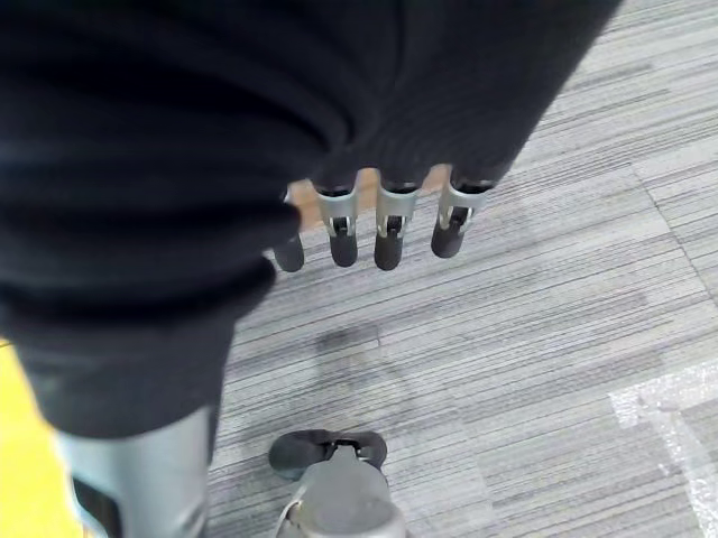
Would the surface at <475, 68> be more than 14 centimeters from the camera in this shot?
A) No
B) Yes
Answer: A) No
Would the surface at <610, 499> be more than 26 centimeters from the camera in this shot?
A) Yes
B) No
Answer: A) Yes
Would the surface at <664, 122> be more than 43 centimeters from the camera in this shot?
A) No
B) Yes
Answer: B) Yes
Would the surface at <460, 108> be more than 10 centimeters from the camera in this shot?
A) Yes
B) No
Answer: B) No
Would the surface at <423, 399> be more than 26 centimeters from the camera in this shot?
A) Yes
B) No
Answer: A) Yes
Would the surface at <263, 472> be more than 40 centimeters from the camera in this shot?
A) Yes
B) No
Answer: A) Yes
